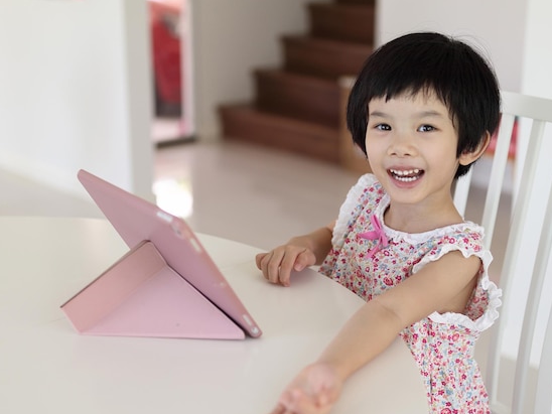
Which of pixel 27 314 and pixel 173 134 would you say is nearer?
pixel 27 314

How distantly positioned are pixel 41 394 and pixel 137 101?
9.45 feet

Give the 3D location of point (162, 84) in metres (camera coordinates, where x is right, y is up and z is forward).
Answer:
(-0.75, 0.81, 5.52)

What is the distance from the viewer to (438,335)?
1.27 meters

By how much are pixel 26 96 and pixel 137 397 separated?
3643 mm

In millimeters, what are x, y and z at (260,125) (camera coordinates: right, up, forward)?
(-98, 511, 5210)

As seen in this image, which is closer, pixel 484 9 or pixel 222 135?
pixel 484 9

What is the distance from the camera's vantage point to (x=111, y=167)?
393 cm

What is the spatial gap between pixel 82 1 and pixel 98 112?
0.51 meters

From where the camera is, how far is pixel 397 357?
1060 millimetres

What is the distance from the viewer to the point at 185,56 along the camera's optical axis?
17.5 ft

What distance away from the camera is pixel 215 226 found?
375 cm

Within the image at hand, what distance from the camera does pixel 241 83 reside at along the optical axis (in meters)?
5.56

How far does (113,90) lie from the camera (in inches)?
149

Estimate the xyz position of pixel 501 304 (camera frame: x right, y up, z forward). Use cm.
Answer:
(35, -15, 130)

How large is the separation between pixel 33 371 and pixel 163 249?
228mm

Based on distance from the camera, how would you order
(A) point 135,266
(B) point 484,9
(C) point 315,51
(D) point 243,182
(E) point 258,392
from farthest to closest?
(C) point 315,51 > (D) point 243,182 > (B) point 484,9 > (A) point 135,266 > (E) point 258,392

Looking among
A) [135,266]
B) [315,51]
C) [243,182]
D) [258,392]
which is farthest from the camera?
[315,51]

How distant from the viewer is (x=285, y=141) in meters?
5.07

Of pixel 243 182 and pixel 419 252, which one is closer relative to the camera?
pixel 419 252

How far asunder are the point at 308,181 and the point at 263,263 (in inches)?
122

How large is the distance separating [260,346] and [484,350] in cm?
166

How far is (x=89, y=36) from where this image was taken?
3.83m
